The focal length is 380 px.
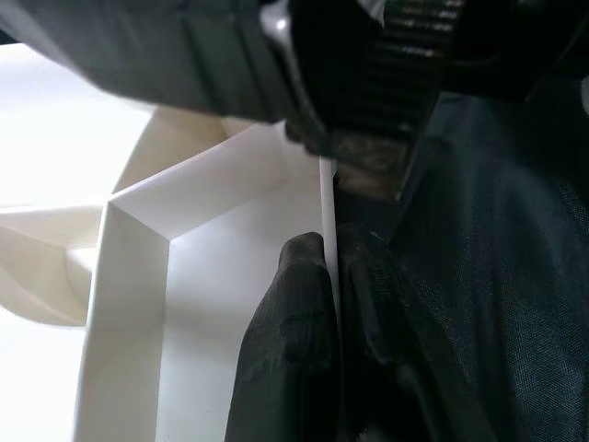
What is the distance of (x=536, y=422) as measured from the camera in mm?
111

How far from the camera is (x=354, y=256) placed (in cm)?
7.3

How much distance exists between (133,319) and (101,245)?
2.5 cm

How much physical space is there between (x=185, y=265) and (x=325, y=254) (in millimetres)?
74

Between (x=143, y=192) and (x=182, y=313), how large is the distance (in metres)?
0.042

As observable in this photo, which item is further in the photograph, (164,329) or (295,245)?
(164,329)

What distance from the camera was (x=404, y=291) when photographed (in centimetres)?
6.6

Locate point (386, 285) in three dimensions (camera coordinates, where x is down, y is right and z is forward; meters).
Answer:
(0.011, 0.015, 0.065)

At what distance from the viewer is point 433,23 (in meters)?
0.075

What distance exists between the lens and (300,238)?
89 millimetres

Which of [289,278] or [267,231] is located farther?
[267,231]

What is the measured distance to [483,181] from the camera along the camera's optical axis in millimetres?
145

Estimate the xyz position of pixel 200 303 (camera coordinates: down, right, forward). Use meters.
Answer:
(0.028, -0.033, 0.127)

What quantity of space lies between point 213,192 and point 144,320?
0.047 meters

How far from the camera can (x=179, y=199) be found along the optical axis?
0.414 ft

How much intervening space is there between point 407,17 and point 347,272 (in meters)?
0.053

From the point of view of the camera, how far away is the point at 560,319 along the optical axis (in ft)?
0.397

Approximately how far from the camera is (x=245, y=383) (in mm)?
59

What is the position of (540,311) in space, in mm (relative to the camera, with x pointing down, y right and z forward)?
(30, 80, 123)

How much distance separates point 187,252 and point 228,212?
2.1cm
